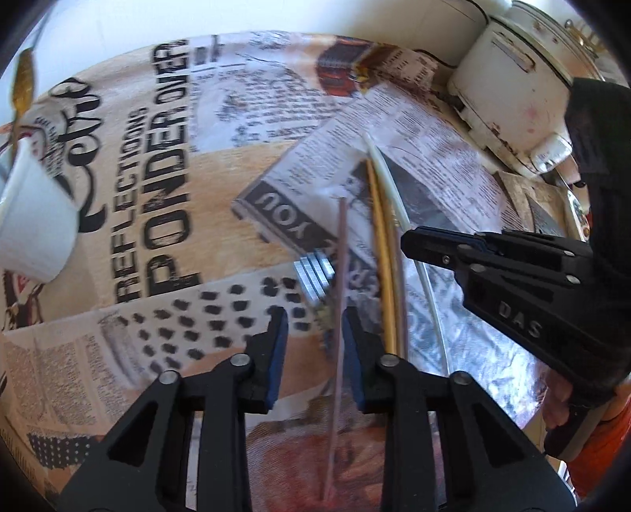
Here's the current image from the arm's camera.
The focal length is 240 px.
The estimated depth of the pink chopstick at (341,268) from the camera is 17.2 cm.
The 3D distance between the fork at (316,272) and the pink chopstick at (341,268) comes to 1.9 cm.
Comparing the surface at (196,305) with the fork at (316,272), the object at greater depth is the fork at (316,272).
